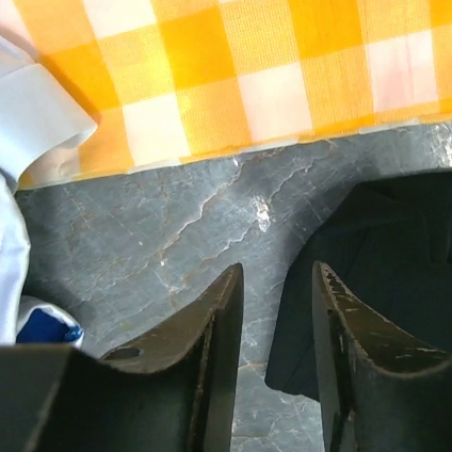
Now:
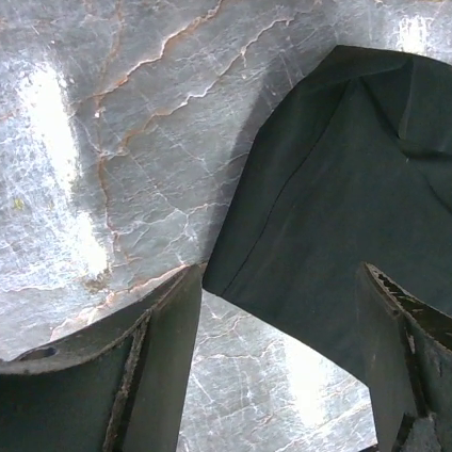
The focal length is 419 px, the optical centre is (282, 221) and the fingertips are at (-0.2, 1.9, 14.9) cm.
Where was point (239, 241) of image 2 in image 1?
[289, 349]
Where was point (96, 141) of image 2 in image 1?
[165, 281]
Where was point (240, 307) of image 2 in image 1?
[304, 395]
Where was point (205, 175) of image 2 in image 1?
[254, 298]
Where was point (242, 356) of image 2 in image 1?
[315, 432]
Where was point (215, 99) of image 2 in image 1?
[252, 241]
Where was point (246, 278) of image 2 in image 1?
[304, 375]
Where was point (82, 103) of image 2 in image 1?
[151, 257]
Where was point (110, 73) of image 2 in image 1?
[166, 234]
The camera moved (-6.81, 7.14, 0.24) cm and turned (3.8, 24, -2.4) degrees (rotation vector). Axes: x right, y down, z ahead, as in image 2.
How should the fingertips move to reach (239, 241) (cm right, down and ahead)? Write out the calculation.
In image 1: (289, 349)
Lens distortion: small
With the camera's turn undone = (289, 349) rotated by (-3.8, -24, 2.4) degrees = (95, 390)
Shift in y = 390 - 241 = 149 px
Pixels from centre = 390 - 221 = 169 px
Depth = (focal length * move down - pixels from centre * move ahead) / shift = (419 * 7.14 - 169 * 0.24) / 149 = (2991.66 - 40.56) / 149 = 2951.1 / 149 = 19.8 cm
Right of the camera = (x - centre x) * depth / focal length = (239 - 282) * 19.8 / 419 = -2.0 cm
Down from the camera = (y - centre y) * depth / focal length = (241 - 221) * 19.8 / 419 = 0.9 cm
From the fingertips = (right, down, depth) - fingertips = (-2.0, 0.9, 19.8) - (-0.2, 1.9, 14.9) = (-1.8, -1.0, 4.9) cm
Is that point where the fingertips would close? no
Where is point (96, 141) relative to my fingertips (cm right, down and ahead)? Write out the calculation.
In image 1: (165, 281)
Lens distortion: small
With the camera's turn undone = (165, 281) rotated by (-3.8, -24, 2.4) degrees = (-72, 318)
Shift in y = 318 - 141 = 177 px
Pixels from centre = 318 - 221 = 97 px
Depth = (focal length * move down - pixels from centre * move ahead) / shift = (419 * 7.14 - 97 * 0.24) / 177 = (2991.66 - 23.28) / 177 = 2968.38 / 177 = 16.8 cm
Right of the camera = (x - centre x) * depth / focal length = (96 - 282) * 16.8 / 419 = -7.5 cm
Down from the camera = (y - centre y) * depth / focal length = (141 - 221) * 16.8 / 419 = -3.2 cm
From the fingertips = (right, down, depth) - fingertips = (-7.5, -3.2, 16.8) - (-0.2, 1.9, 14.9) = (-7.3, -5.1, 1.9) cm
Is that point where the fingertips would close? no
